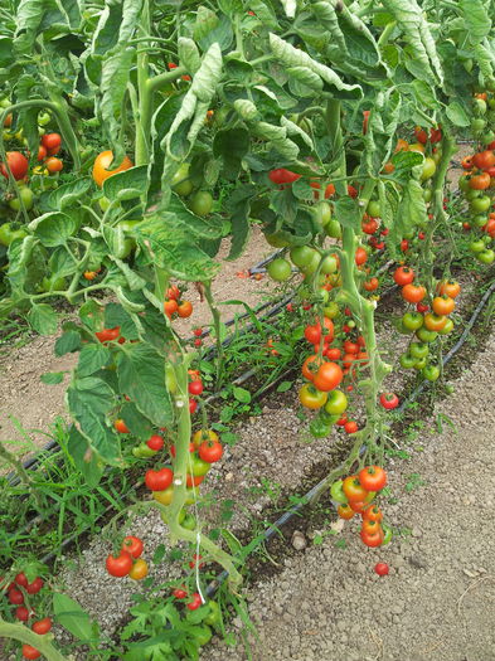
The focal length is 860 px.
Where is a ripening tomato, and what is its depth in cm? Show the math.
Position in the image: (106, 164)
Edge pixels: (92, 173), (127, 158)
Span in the image = √((127 − 92)² + (173 − 158)²) = 38 px
True span ≈ 5.8 cm
Depth = focal length × true span ÷ span in the image = 860 × 5.8 ÷ 38 = 131.3 cm
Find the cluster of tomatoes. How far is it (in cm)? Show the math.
Position in the image: (425, 320)
Edge pixels: (413, 271), (423, 377)
Span in the image = √((423 − 413)² + (377 − 271)²) = 106 px
True span ≈ 27.0 cm
Depth = focal length × true span ÷ span in the image = 860 × 27.0 ÷ 106 = 219.1 cm
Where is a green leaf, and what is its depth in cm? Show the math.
Position in the image: (145, 382)
Edge pixels: (129, 344), (164, 426)
Span in the image = √((164 − 129)² + (426 − 344)²) = 89 px
True span ≈ 13.0 cm
Depth = focal length × true span ÷ span in the image = 860 × 13.0 ÷ 89 = 125.6 cm
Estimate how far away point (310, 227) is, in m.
1.432
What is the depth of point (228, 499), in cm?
224.6
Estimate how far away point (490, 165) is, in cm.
216.1
